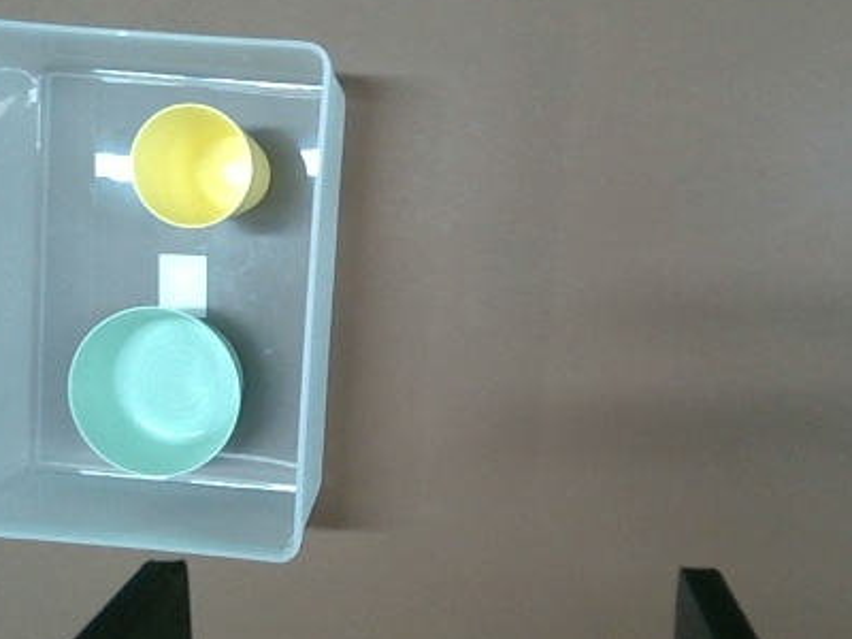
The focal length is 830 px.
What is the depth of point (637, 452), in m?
0.61
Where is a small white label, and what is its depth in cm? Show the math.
Position in the image: (179, 271)
Opposite edges: (182, 254), (182, 309)
Size in the image = 309 − 254 = 55 px
Real size ≈ 4.1 cm
Depth = focal length × real size / size in the image = 830 × 4.1 / 55 = 61.9 cm
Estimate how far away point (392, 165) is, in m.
0.59
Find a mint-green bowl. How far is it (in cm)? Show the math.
Position in the image: (152, 371)
Opposite edges: (69, 391), (241, 391)
Size in the image = 241 − 69 = 172 px
Real size ≈ 11.7 cm
Depth = focal length × real size / size in the image = 830 × 11.7 / 172 = 56.5 cm
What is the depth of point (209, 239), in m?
0.60
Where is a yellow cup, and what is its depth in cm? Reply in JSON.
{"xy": [199, 169], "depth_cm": 58.9}
